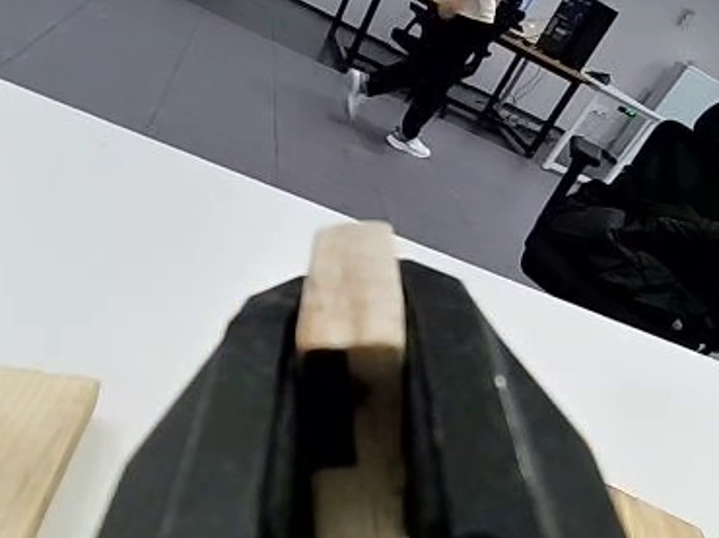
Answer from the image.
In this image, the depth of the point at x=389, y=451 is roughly 7.3 cm.
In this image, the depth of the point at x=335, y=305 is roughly 7.5 cm.
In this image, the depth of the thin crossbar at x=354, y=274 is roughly 8.2 cm.
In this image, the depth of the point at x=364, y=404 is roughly 7.0 cm.
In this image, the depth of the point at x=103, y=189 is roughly 35.8 cm.
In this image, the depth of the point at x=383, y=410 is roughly 7.1 cm.
